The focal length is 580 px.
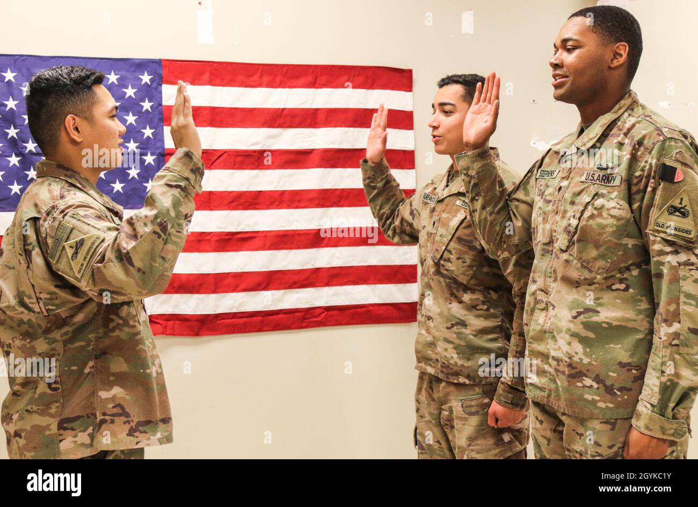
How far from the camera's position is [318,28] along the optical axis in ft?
9.16

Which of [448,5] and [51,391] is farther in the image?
[448,5]

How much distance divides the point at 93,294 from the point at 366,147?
1.48 metres

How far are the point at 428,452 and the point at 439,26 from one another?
6.69ft

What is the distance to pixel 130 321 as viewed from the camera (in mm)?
1547

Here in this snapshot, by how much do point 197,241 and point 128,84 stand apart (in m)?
0.75

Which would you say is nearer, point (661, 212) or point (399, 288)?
point (661, 212)

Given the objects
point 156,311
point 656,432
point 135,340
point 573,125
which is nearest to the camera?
point 656,432

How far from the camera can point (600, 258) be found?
4.72ft

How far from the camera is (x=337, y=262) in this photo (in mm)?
2836

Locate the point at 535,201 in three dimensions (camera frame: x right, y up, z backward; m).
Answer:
(0.54, 0.15, -1.70)

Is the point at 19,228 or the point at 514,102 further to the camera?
the point at 514,102

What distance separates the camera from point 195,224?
267 cm

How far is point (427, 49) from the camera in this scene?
2.92 meters

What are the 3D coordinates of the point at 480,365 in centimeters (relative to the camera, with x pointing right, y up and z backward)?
(45, -38, -198)

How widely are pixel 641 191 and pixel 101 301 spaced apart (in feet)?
4.44

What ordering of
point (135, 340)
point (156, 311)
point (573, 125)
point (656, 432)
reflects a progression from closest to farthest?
point (656, 432), point (135, 340), point (156, 311), point (573, 125)

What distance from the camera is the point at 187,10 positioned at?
8.65 feet

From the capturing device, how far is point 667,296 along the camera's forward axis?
132cm

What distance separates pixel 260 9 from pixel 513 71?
1321 mm

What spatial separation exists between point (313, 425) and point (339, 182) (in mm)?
1196

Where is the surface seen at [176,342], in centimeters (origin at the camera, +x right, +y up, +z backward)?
(-79, -41, -268)

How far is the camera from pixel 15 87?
8.07ft
